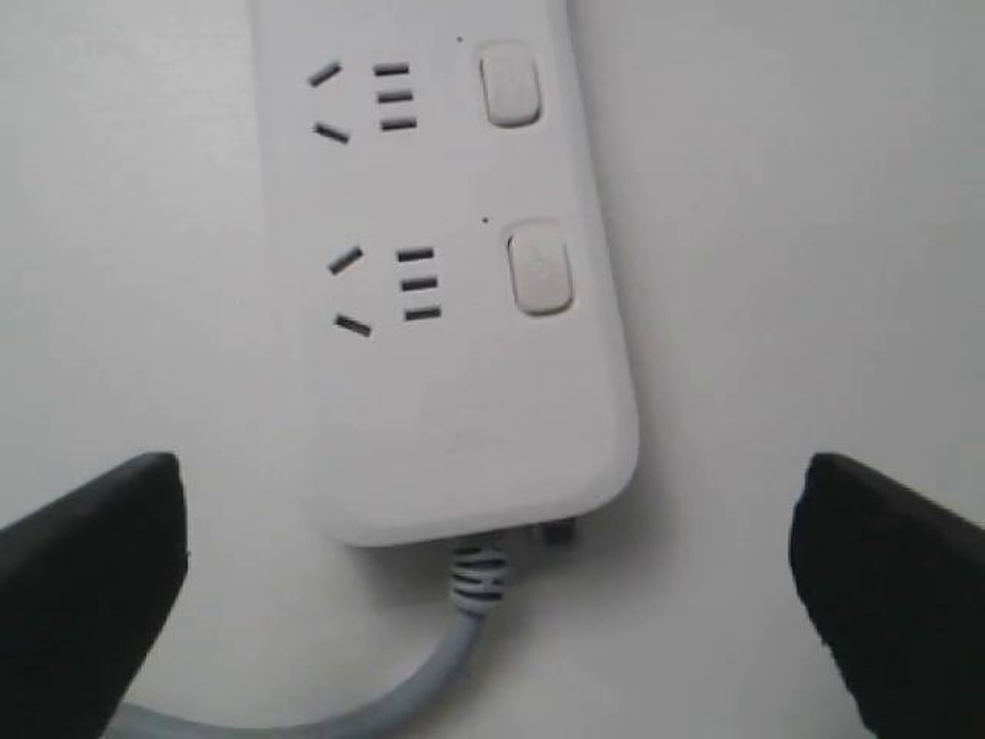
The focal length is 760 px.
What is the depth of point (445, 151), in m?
0.165
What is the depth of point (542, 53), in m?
0.171
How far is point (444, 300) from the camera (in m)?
0.157
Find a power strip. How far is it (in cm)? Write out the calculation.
Position in the image: (447, 293)
Opposite edges: (277, 279), (603, 234)
Apparent size = √((603 − 277)² + (279 − 234)²) = 329 px
Actual size ≈ 7.0 cm
Distance = focal length × actual size / apparent size = 760 × 7.0 / 329 = 16.2 cm
